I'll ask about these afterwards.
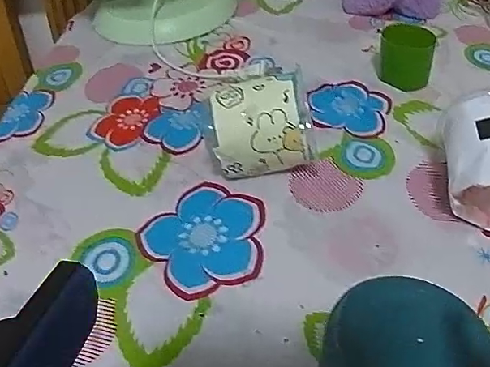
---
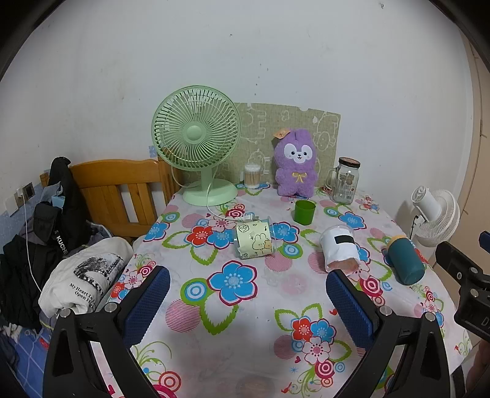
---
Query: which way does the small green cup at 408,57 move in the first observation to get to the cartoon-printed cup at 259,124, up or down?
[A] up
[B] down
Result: B
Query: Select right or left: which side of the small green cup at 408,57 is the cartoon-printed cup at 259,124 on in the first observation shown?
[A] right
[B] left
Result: B
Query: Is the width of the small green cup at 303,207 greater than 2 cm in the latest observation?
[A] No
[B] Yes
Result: B
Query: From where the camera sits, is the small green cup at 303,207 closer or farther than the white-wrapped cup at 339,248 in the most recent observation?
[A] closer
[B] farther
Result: B
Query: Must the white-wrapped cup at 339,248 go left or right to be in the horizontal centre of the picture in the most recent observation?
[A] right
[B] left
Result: B
